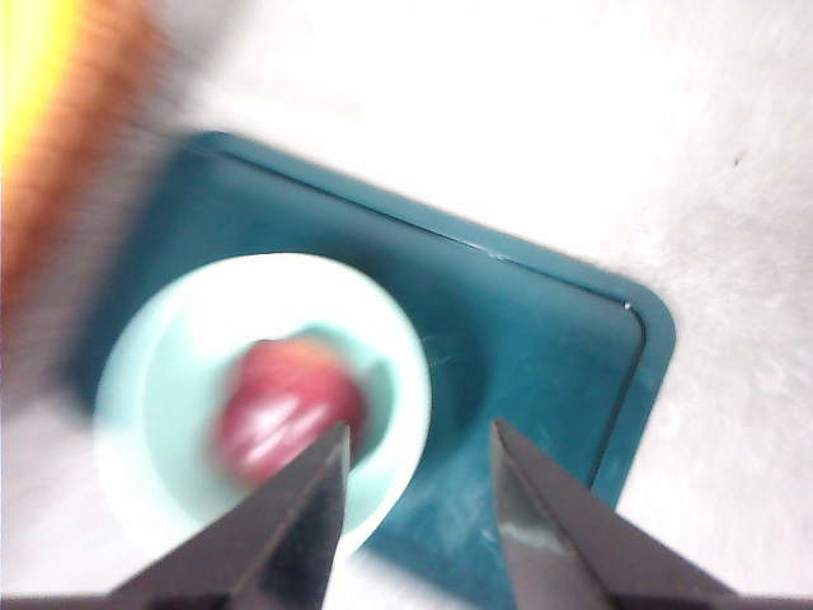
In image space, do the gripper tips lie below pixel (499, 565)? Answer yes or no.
No.

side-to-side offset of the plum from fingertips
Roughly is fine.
Left: 5 centimeters.

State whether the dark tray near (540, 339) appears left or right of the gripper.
Right.

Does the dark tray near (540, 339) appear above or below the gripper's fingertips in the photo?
Above.

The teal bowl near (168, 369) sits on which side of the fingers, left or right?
Left.

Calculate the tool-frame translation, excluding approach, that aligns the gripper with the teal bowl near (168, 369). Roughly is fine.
Left: 10 centimeters, then down: 4 centimeters.

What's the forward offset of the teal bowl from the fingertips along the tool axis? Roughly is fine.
11 centimeters.

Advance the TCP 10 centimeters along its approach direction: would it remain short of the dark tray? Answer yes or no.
Yes.

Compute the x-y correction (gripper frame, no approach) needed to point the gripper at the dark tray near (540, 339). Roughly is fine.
Right: 6 centimeters, then down: 4 centimeters.

